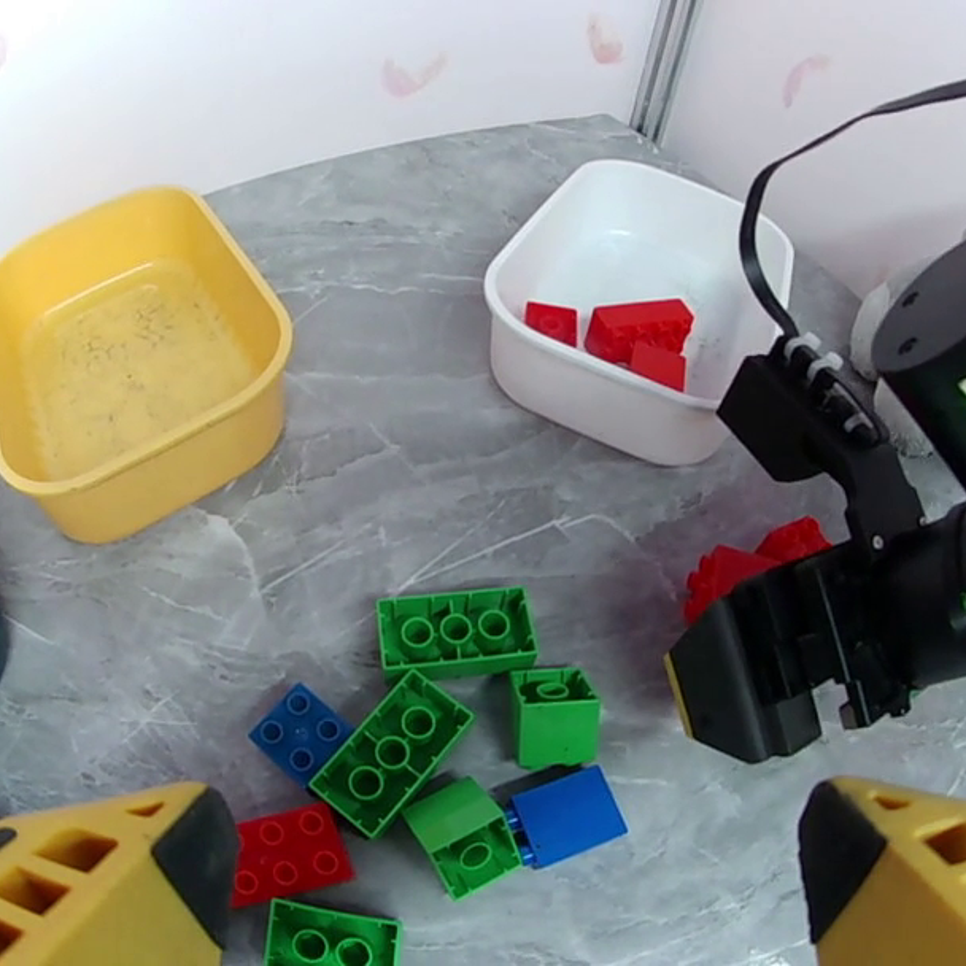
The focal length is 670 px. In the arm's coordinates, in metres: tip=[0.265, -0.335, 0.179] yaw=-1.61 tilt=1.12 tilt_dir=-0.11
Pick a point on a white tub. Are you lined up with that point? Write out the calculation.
White tub: at (591, 397)
Where the gripper would land if lowered vertically: (458, 881)
Gap right in the picture: about 0.054 m
Gap up in the picture: about 0.220 m
Picture right, in the arm's axes = (cos(yaw), sin(yaw)) = (cos(-1.61), sin(-1.61)) = (-0.039, -0.999)
Picture up, in the arm's axes = (-sin(yaw), cos(yaw)) = (0.999, -0.039)
Move = gap right * picture right + gap up * picture up = 0.054 * (-0.039, -0.999) + 0.220 * (0.999, -0.039) = (0.218, -0.063) m
New position = tip + move = (0.265, -0.335) + (0.218, -0.063) = (0.483, -0.398) m
Length of the move = sqrt(0.218^2 + (-0.063)^2) = 0.227 m
Lined up (within 0.02 m)? 0.227 >= 0.02, so no
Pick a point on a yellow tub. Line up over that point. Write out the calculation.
Yellow tub: at (127, 359)
Where the gripper would land if lowered vertically: (458, 881)
Gap right in the picture: about -0.218 m
Gap up in the picture: about 0.262 m
Picture right, in the arm's axes = (cos(yaw), sin(yaw)) = (cos(-1.61), sin(-1.61)) = (-0.039, -0.999)
Picture up, in the arm's axes = (-sin(yaw), cos(yaw)) = (0.999, -0.039)
Move = gap right * picture right + gap up * picture up = -0.218 * (-0.039, -0.999) + 0.262 * (0.999, -0.039) = (0.270, 0.208) m
New position = tip + move = (0.265, -0.335) + (0.270, 0.208) = (0.535, -0.127) m
Length of the move = sqrt(0.270^2 + 0.208^2) = 0.341 m
Lined up before the move (within 0.02 m)? 0.341 >= 0.02, so no
